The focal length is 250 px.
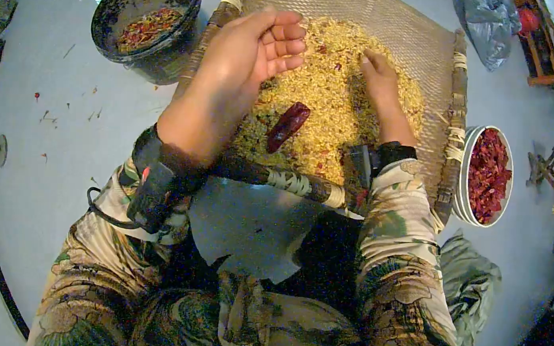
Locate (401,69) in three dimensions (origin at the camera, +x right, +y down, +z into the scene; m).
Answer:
(0.288, -0.250, 0.489)

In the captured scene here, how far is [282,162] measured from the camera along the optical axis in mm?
445

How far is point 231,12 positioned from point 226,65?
22.6 cm

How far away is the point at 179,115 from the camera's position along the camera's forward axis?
0.603ft

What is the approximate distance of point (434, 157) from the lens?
17.94 inches

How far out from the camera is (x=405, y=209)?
28.7 centimetres

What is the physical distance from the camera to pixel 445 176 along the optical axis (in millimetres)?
429

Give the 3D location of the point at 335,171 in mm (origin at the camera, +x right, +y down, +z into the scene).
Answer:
(108, -3, 447)

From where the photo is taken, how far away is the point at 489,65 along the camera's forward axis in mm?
828

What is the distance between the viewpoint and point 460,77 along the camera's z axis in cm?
44.5

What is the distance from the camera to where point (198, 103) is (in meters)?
0.183

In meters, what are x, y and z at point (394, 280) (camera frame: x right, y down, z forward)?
(0.133, 0.123, 0.238)

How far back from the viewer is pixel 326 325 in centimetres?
21.4
